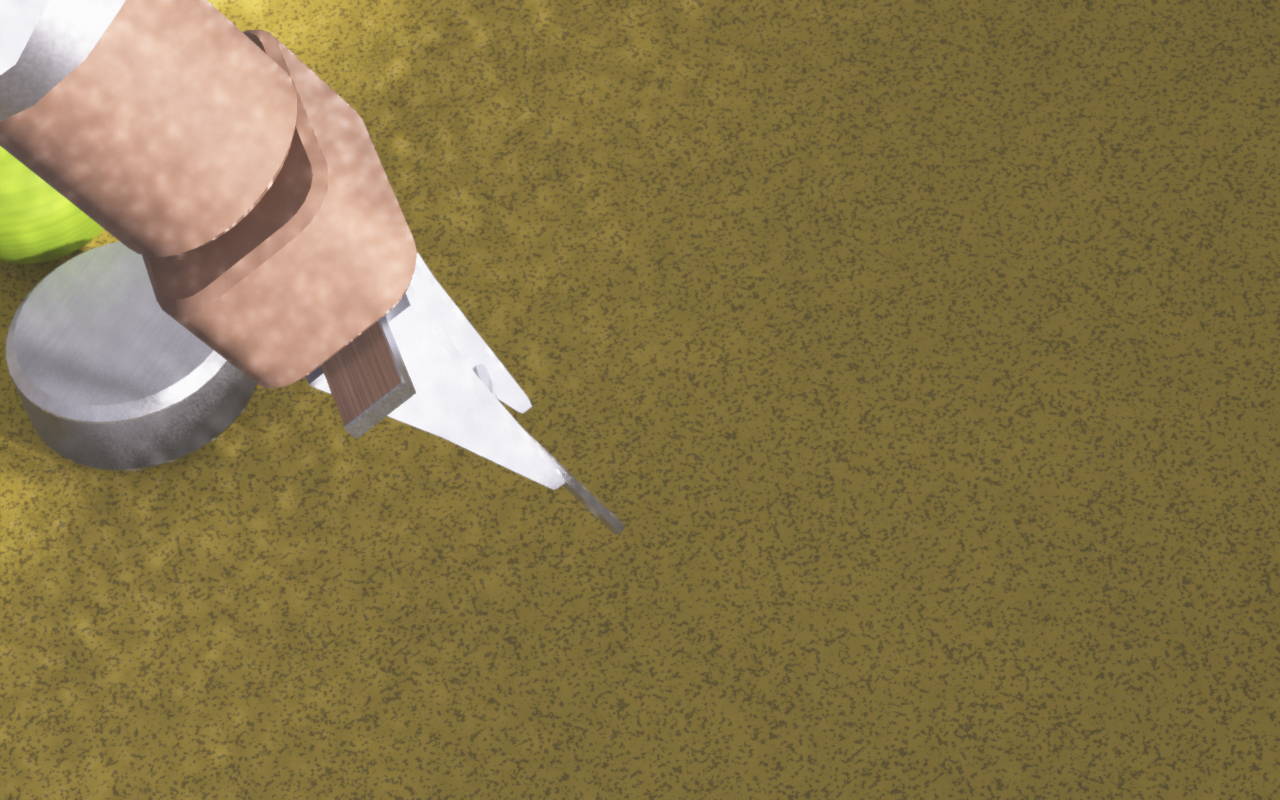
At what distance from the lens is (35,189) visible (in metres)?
1.075

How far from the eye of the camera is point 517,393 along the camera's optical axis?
0.887m

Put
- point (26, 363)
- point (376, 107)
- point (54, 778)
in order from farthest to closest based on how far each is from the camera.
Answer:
1. point (376, 107)
2. point (26, 363)
3. point (54, 778)

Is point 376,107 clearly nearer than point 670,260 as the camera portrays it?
No

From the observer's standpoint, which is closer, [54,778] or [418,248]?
[54,778]

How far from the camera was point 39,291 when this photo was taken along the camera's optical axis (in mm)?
1065

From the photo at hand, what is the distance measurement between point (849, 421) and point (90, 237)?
0.291m

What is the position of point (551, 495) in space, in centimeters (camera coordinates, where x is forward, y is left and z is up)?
(102.3, 3.0, -3.2)

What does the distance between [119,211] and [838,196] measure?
0.404 metres

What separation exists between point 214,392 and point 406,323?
26.8 centimetres

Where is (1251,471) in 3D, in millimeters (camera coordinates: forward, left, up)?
(993, -201, -24)

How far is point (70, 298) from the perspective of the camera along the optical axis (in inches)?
41.77

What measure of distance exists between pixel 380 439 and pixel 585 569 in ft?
0.315

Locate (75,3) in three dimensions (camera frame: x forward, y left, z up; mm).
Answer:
(695, 130, 91)

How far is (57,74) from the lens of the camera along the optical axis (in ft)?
2.298

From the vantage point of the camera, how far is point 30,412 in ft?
3.443

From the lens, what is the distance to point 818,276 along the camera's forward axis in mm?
1071

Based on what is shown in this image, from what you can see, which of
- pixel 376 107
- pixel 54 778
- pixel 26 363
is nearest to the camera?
pixel 54 778

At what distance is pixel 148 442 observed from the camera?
1.037 meters

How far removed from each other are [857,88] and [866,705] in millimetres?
277

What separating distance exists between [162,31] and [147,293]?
344mm

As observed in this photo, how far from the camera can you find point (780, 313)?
106.2cm
